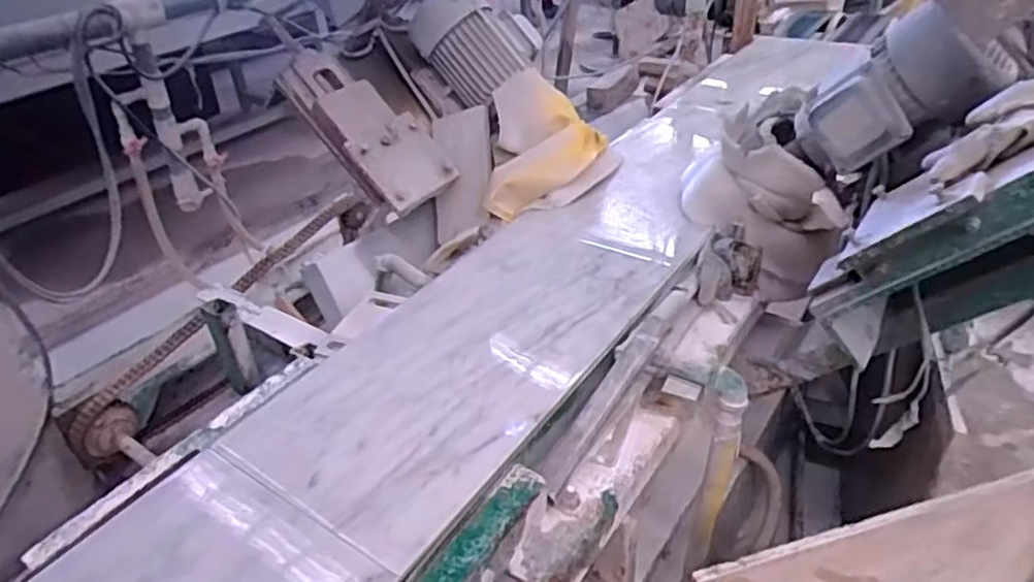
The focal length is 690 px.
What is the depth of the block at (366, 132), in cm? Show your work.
Endpoints: (300, 51), (429, 198)
Real size ≈ 30.3 cm
Size in pixels = √((429 - 300)² + (198 - 51)²) = 196 px
Distance from the camera = focal length · real size / size in pixels = 690 · 30.3 / 196 = 106.7 cm
